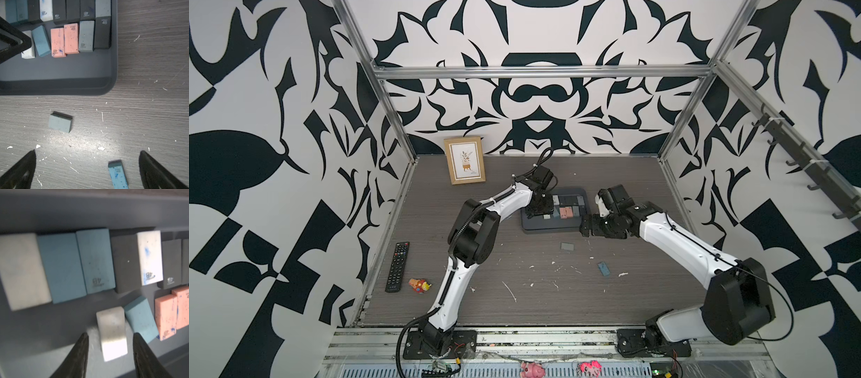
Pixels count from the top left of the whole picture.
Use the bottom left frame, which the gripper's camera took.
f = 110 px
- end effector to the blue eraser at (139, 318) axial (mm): 12
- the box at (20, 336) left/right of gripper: left
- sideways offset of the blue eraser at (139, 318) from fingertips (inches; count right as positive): +1
